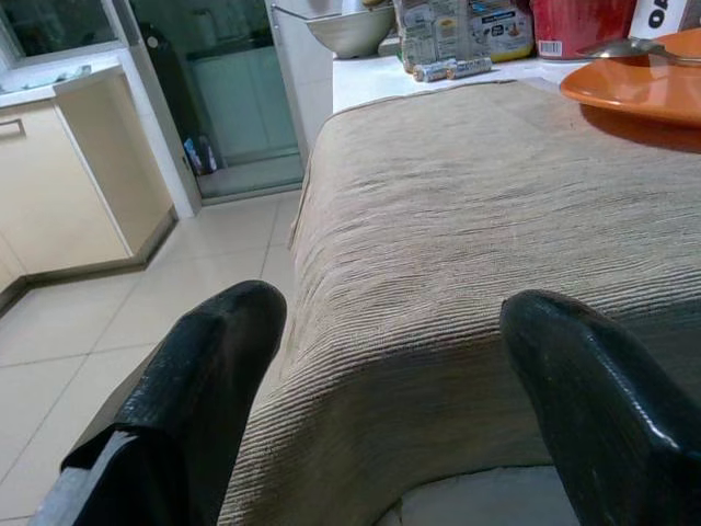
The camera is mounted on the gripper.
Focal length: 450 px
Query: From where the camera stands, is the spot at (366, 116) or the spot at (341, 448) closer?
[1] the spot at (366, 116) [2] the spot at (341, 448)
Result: [2]
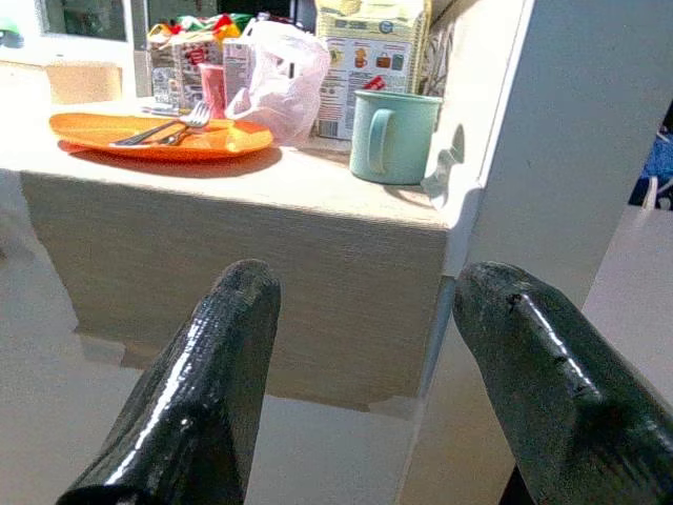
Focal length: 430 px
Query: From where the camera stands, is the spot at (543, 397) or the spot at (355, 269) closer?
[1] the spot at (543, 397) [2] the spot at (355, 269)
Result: [1]
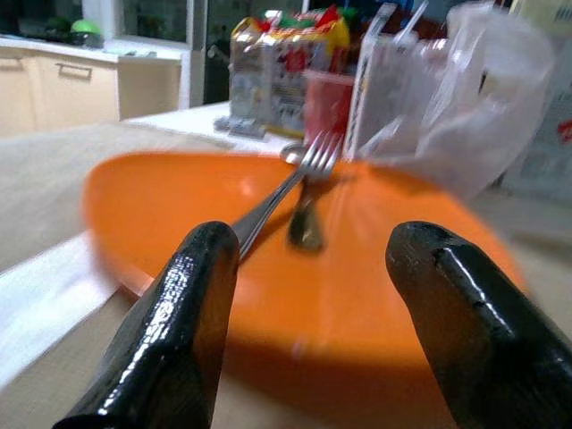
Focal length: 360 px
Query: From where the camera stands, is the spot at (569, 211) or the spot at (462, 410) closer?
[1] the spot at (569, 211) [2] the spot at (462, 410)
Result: [2]
